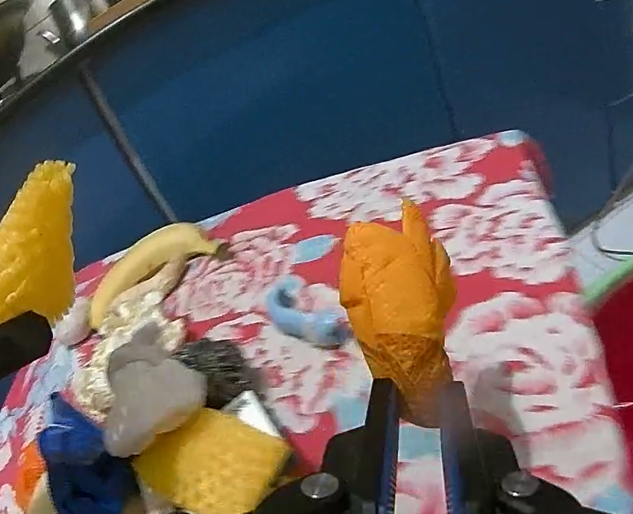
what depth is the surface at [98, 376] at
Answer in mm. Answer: I'd estimate 291mm.
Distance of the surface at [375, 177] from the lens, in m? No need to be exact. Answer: The depth is 0.42m.
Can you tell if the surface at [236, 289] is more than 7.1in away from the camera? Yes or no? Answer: yes
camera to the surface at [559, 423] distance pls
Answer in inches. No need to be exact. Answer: The camera is 7in from the surface at [559, 423].
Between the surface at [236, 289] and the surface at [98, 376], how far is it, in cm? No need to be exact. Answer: I get 13cm.
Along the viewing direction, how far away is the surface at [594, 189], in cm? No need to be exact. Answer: 92cm.
